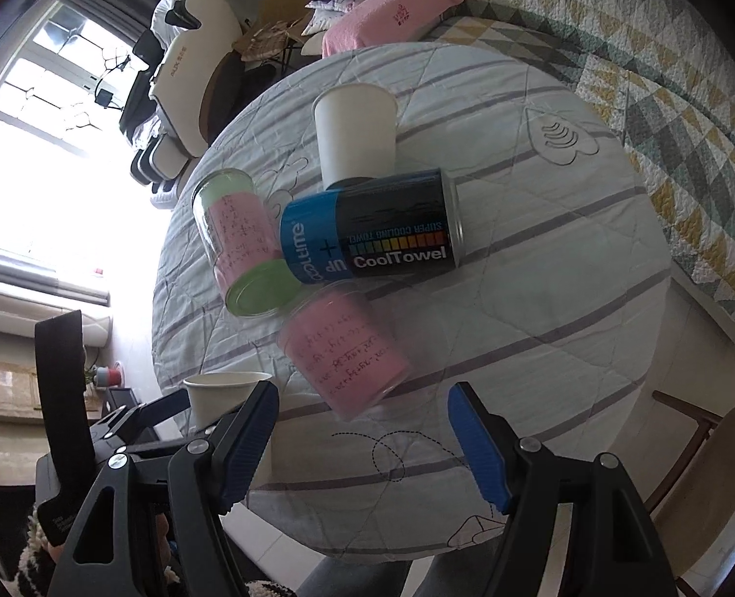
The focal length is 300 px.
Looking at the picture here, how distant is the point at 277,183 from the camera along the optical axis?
0.921ft

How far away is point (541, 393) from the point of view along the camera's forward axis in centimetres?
16.0

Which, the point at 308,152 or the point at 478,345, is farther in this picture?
the point at 308,152

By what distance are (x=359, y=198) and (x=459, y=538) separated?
0.240m

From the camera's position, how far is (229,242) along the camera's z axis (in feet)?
0.656

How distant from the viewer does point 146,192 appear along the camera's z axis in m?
1.813

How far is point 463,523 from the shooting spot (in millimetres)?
156

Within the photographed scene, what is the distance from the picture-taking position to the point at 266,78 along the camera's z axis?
4.878 ft

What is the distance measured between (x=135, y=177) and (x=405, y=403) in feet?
6.595

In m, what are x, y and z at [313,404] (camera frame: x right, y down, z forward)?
(-0.042, 0.081, 0.217)

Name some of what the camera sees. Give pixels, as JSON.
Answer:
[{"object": "wooden chair", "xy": [708, 464]}]

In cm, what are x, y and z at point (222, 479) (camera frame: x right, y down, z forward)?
(-3.8, 4.7, 6.1)

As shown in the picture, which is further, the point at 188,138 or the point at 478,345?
the point at 188,138

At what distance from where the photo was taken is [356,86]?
190 mm

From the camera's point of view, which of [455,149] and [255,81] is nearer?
[455,149]

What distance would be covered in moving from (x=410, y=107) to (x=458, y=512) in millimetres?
337

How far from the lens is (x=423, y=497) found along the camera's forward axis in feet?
0.565

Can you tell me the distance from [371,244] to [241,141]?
28.5cm
